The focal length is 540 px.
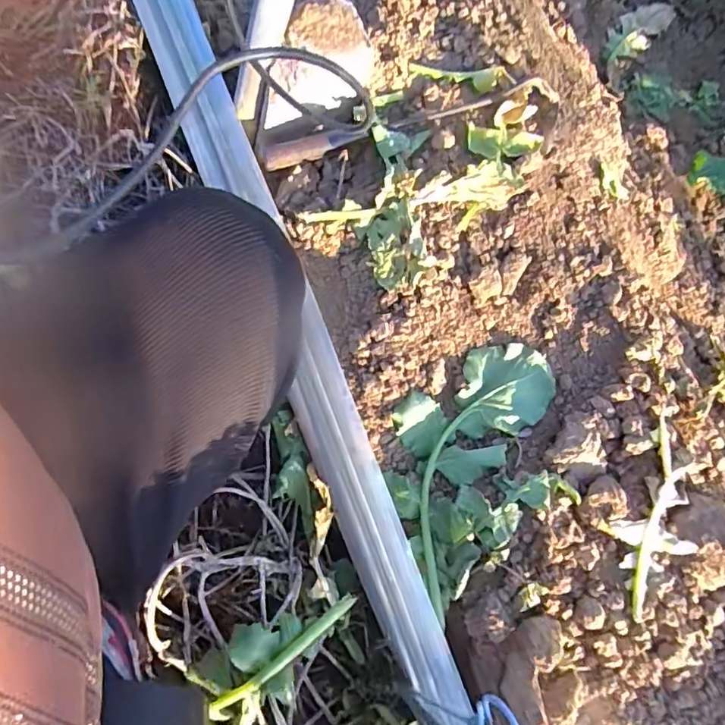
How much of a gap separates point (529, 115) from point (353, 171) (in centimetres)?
18.3

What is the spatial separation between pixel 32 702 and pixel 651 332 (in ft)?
1.763

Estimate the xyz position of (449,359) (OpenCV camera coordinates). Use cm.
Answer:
(8.3, -0.3, 51.7)

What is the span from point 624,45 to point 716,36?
0.174 meters

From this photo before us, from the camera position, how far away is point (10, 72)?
689 millimetres

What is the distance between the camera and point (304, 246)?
1.747 feet

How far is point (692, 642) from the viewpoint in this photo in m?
0.445

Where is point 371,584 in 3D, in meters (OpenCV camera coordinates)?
(0.008, 0.183, 0.445)

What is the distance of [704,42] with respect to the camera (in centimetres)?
86.6

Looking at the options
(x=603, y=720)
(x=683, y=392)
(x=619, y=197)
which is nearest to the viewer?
(x=603, y=720)

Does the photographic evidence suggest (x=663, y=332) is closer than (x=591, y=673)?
No

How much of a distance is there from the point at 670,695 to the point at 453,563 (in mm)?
200

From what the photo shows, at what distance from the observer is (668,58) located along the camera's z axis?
84.7 centimetres

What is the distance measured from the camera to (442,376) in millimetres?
510

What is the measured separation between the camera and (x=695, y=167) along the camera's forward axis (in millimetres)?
716

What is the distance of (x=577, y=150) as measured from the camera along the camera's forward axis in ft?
1.807

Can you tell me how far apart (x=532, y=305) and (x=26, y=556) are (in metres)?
0.458

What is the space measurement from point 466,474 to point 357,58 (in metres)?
0.408

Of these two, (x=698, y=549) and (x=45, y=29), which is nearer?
(x=698, y=549)

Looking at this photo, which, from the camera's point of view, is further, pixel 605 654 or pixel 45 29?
pixel 45 29

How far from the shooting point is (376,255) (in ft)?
1.660

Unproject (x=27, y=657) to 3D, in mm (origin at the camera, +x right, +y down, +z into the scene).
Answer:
(-113, 99, 181)

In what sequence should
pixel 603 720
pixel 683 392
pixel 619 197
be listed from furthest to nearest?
pixel 619 197, pixel 683 392, pixel 603 720
